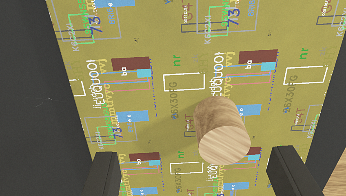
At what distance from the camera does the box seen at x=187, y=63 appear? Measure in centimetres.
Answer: 19.0 centimetres
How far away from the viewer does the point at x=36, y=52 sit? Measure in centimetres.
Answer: 20.5 centimetres
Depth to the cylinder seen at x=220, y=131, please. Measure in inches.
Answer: 6.8 inches
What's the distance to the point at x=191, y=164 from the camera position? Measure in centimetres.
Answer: 24.4 centimetres
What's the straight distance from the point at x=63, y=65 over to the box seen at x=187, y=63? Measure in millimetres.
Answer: 102 millimetres
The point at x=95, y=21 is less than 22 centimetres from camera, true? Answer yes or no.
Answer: yes
